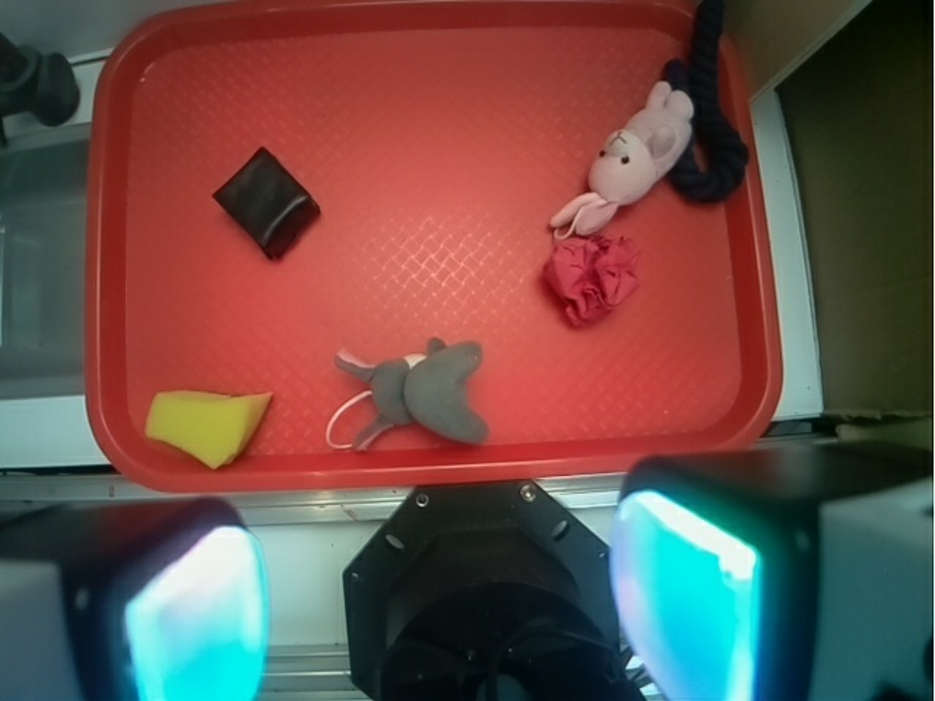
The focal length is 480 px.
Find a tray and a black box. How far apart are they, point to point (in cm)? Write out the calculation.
Tray: at (439, 88), depth: about 29.4 cm
Black box: at (266, 200), depth: about 27.0 cm
Difference in the image plane: about 12.5 cm
Depth difference = 29.4 - 27.0 = 2.4 cm
Total distance = sqrt(difference in the image plane^2 + depth difference^2) = sqrt(12.5^2 + 2.4^2) = 12.7 cm
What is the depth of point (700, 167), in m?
0.287
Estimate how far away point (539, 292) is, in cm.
28.8
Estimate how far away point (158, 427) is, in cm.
27.1
